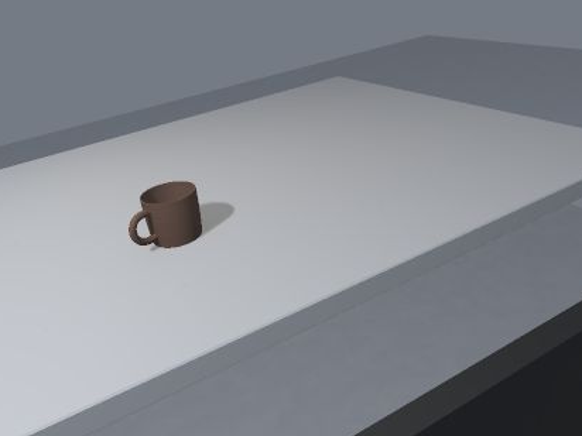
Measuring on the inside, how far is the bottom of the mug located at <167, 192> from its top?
5.9 cm

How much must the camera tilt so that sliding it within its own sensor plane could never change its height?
64 degrees

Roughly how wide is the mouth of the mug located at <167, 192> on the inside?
7.2 cm

